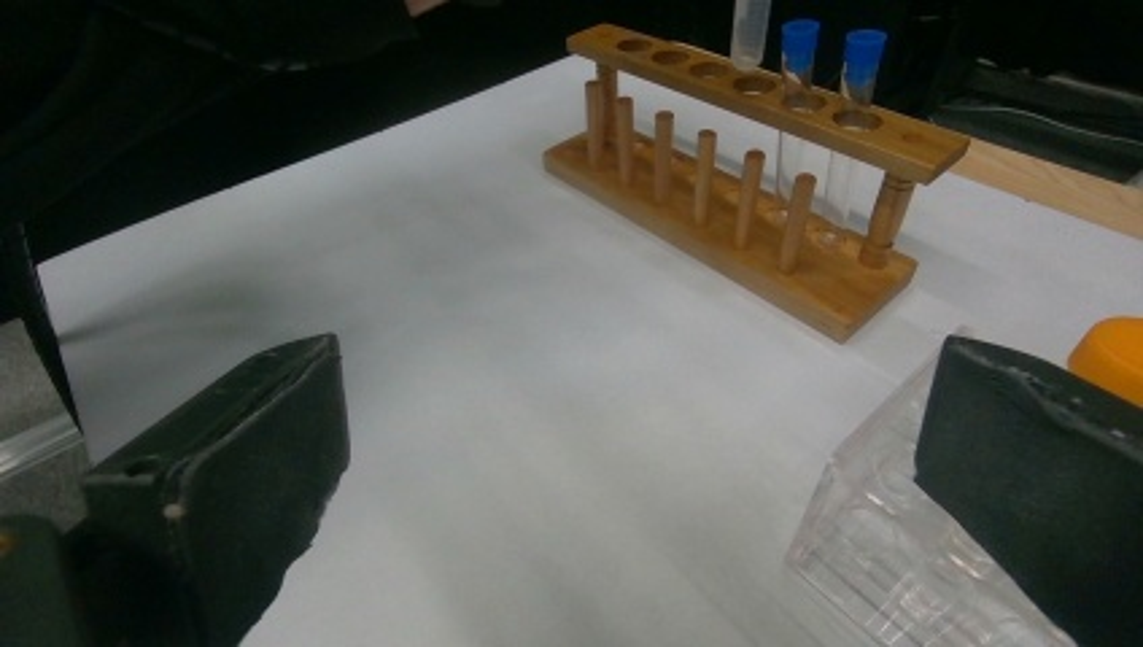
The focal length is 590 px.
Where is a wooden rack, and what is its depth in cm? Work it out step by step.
Pixel: (704, 208)
Endpoints: (584, 132), (896, 236)
Size in the image = √((896 − 584)² + (236 − 132)²) = 329 px
Physical size ≈ 19.3 cm
Distance = focal length × physical size ÷ size in the image = 590 × 19.3 ÷ 329 = 34.6 cm
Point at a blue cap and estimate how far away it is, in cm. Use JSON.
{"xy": [799, 31], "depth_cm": 27.1}
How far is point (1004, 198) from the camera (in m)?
0.368
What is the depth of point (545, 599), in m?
0.214
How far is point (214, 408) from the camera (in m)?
0.066
